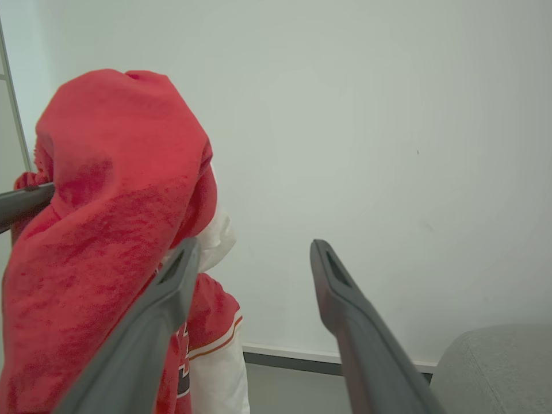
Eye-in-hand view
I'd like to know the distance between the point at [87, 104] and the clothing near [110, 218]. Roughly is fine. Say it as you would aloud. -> seven centimetres
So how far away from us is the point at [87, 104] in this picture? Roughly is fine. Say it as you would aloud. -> fifteen centimetres
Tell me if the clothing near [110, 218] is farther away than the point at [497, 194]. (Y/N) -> N
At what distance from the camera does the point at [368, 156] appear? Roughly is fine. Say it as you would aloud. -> sixty-five centimetres
